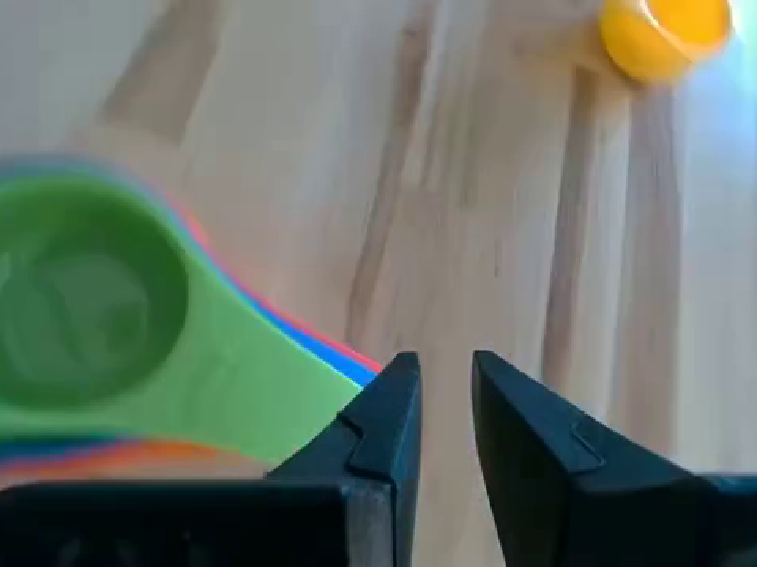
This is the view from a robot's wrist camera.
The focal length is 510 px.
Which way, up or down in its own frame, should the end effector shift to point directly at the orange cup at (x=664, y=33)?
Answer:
up
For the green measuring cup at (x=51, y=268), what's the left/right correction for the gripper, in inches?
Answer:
left 4.6 in
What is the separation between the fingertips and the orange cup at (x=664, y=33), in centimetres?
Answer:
25.9 cm
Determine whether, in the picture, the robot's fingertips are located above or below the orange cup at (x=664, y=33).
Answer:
below
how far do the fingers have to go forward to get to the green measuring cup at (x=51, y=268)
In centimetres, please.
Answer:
4.9 cm
